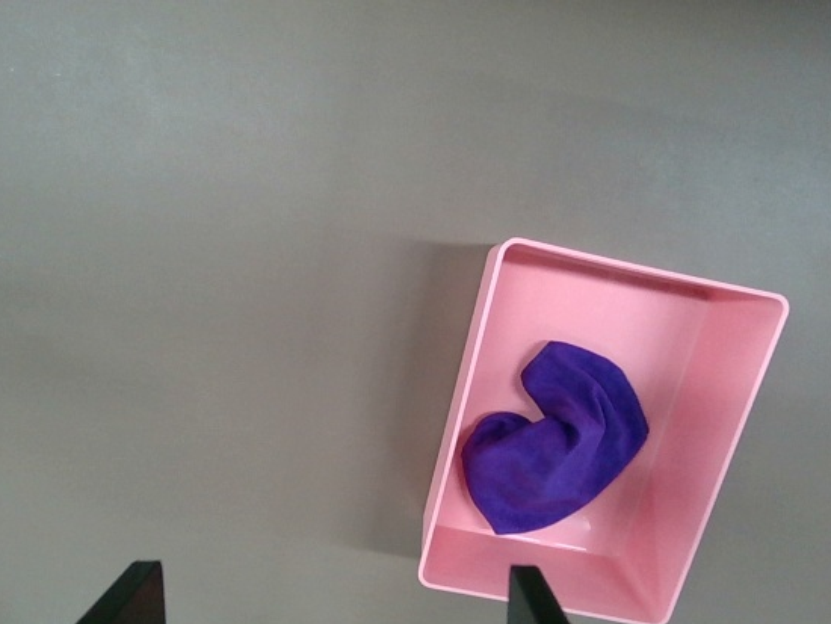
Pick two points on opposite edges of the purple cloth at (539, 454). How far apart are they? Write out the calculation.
Real size ≈ 20.0 cm
Edges: (484, 515), (618, 370)
Size in the image = √((618 − 484)² + (515 − 370)²) = 197 px
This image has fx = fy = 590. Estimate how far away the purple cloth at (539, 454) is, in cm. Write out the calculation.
Depth = focal length × real size / size in the image = 590 × 20.0 / 197 = 59.9 cm
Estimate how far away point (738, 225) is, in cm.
54.9
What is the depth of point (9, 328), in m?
0.584
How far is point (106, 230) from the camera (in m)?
0.558
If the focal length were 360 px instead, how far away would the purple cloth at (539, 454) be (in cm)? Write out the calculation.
Depth = focal length × real size / size in the image = 360 × 20.0 / 197 = 36.5 cm
